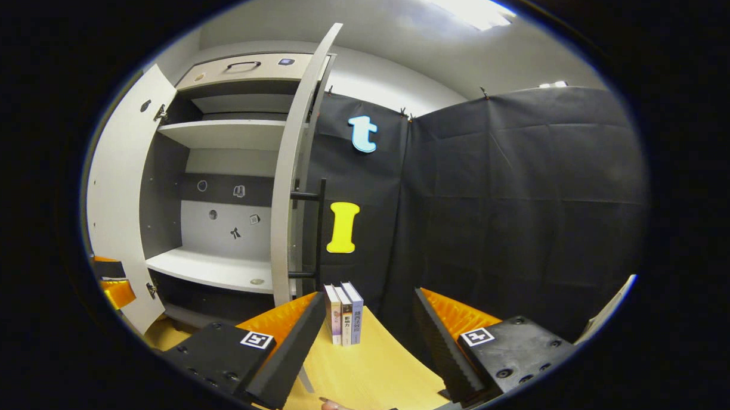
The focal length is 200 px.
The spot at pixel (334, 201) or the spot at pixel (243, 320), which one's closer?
The spot at pixel (243, 320), I think.

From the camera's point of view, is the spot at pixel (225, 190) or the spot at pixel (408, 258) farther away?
The spot at pixel (408, 258) is more distant.

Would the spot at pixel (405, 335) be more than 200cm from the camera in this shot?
nope

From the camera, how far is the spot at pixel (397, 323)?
Roughly 105.3cm.

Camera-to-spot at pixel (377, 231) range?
That's 115.7cm.

